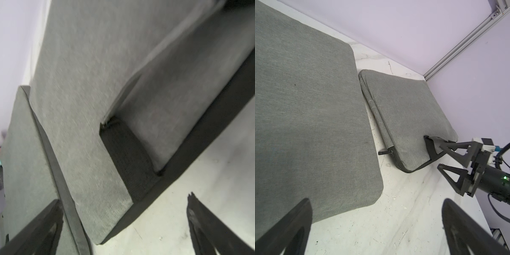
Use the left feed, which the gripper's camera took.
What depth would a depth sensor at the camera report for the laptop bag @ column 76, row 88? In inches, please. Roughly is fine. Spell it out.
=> Seven inches
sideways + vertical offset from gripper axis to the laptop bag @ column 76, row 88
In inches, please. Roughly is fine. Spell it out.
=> Two inches left, then two inches up
